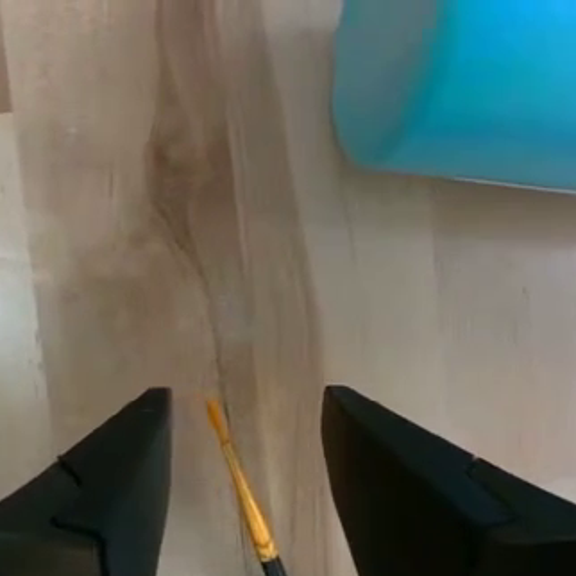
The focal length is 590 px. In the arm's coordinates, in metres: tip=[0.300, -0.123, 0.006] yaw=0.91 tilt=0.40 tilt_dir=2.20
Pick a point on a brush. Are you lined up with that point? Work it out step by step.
Brush: at (244, 492)
Spot straight below the gripper: (244, 405)
Gap right in the picture: about 0.000 m
Gap up in the picture: about -0.019 m
Picture right, in the arm's axes = (cos(yaw), sin(yaw)) = (cos(0.91), sin(0.91)) = (0.614, 0.790)
Picture up, in the arm's axes = (-sin(yaw), cos(yaw)) = (-0.790, 0.614)
Move = gap right * picture right + gap up * picture up = 0.000 * (0.614, 0.790) + (-0.019) * (-0.790, 0.614) = (0.015, -0.012) m
New position = tip + move = (0.300, -0.123) + (0.015, -0.012) = (0.315, -0.135) m
Distance to move = sqrt(0.015^2 + (-0.012)^2) = 0.019 m
Lined up (within 0.02 m)? 0.019 < 0.02, so yes
